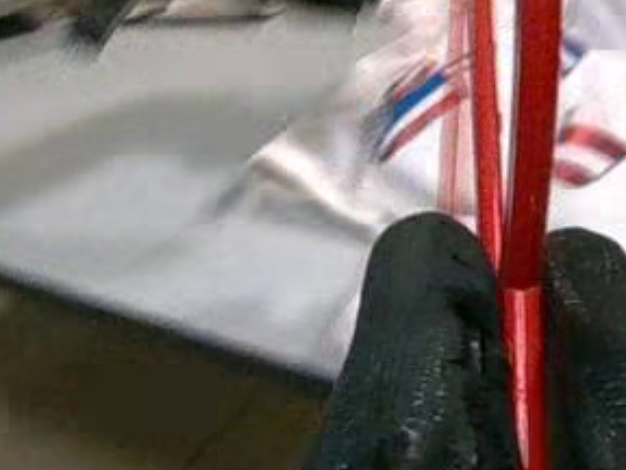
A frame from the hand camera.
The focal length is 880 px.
the spot at pixel (503, 240) or the spot at pixel (331, 101) nearer to camera
Use a full sentence.
Answer: Between the spot at pixel (503, 240) and the spot at pixel (331, 101), the one closer to the camera is the spot at pixel (503, 240).
If you measured from the camera, would the spot at pixel (357, 96) or the spot at pixel (622, 329) be closer? Use a full sentence.
Answer: Comparing how far the spot at pixel (357, 96) and the spot at pixel (622, 329) are from the camera, the nearer is the spot at pixel (622, 329).
Camera distance of the spot at pixel (290, 386), in meters? Use a full sentence.
Answer: The estimated depth of the spot at pixel (290, 386) from the camera is 0.312m.
What's the distance from my viewpoint to the spot at pixel (129, 310), in meters? Use a full sentence.
Answer: From the viewpoint of this photo, the spot at pixel (129, 310) is 0.359m away.
Need depth of the spot at pixel (548, 264) from the camera. (in meters) Use a full sentence.
Answer: Judging by eye, the spot at pixel (548, 264) is 0.083m from the camera.
how far apart the spot at pixel (622, 329) and the spot at pixel (503, 240)
(in meters) Use a full sentence.
Answer: The real-world distance between the spot at pixel (622, 329) and the spot at pixel (503, 240) is approximately 0.017m.
